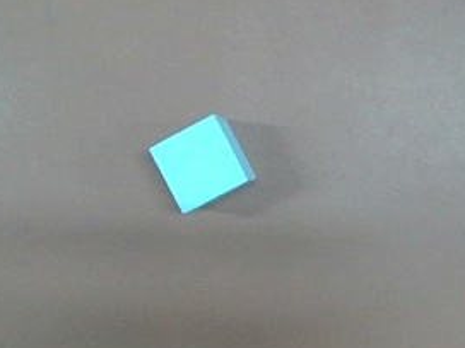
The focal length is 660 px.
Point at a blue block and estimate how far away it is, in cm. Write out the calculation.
Pixel: (202, 162)
Opposite edges: (166, 180), (238, 145)
Apparent span = √((238 - 166)² + (180 - 145)²) = 80 px
True span ≈ 6.3 cm
Distance from the camera = focal length · true span / apparent span = 660 · 6.3 / 80 = 52.0 cm
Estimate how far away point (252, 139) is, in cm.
57.8
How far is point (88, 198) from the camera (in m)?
0.59
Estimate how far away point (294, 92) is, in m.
0.57
